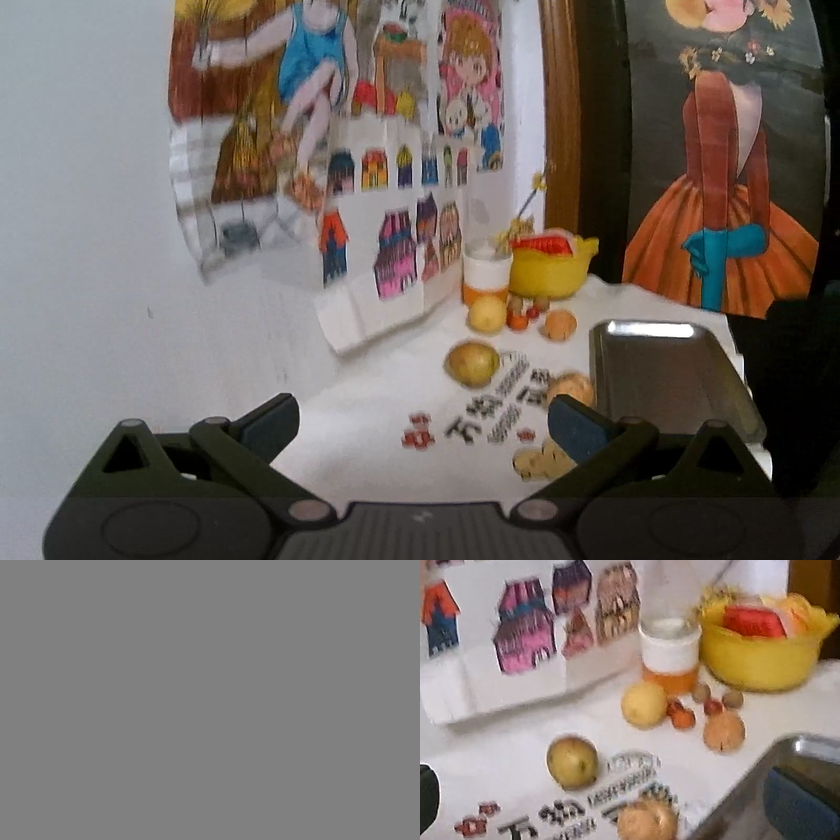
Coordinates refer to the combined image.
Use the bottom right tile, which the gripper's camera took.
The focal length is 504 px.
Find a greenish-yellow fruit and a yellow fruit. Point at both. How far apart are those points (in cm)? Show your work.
Greenish-yellow fruit: at (572, 761), depth ≈ 48.2 cm
Yellow fruit: at (643, 703), depth ≈ 60.0 cm
Gap across the image ≈ 8.9 cm
Depth gap = 60.0 - 48.2 = 11.8 cm
Distance = √(gap across the image² + depth gap²) = √(8.9² + 11.8²) = 14.8 cm
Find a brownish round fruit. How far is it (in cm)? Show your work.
Position in the image: (647, 826)
Edges: (616, 826), (677, 826)
Apparent size = 677 - 616 = 61 px
Real size ≈ 5.1 cm
Distance from the camera = focal length × real size / apparent size = 504 × 5.1 / 61 = 42.1 cm
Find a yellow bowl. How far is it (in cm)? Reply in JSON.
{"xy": [760, 650], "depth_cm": 63.1}
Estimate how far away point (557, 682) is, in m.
0.620
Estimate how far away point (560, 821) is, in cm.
45.6
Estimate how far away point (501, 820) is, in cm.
45.6
